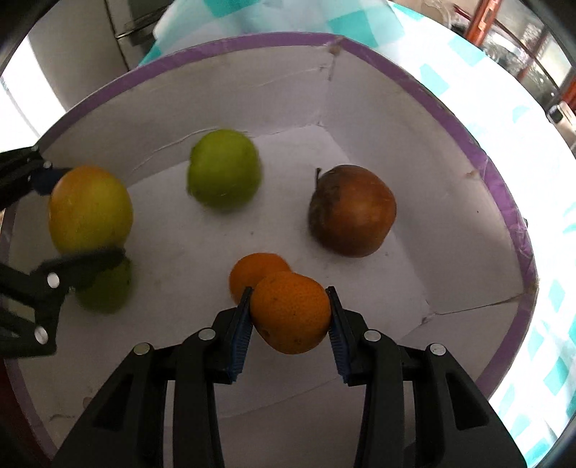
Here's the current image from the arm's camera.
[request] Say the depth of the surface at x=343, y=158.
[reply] About 8.4 inches.
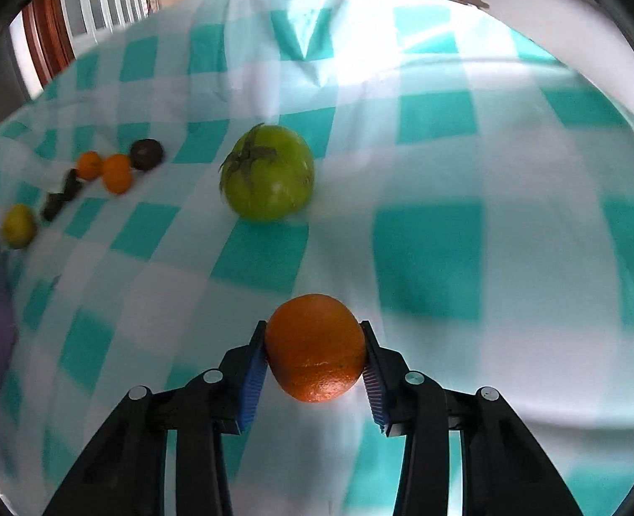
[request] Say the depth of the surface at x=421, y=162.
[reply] About 5.0 inches.
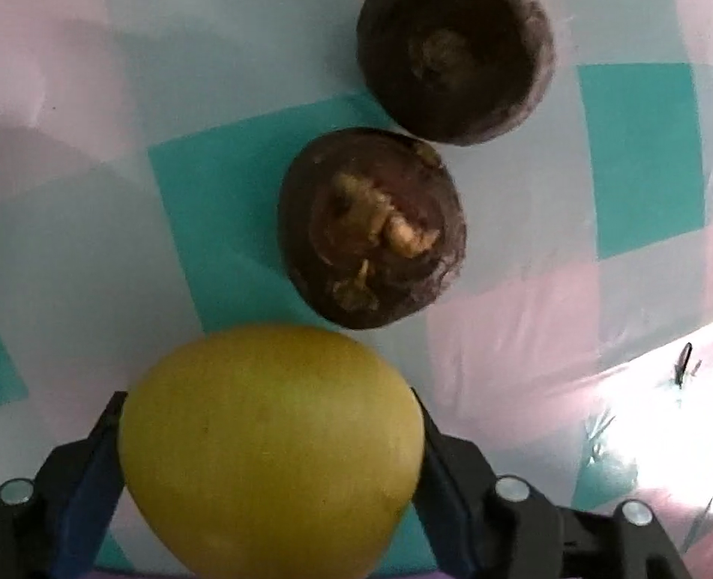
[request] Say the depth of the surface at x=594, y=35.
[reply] About 4.6 inches.
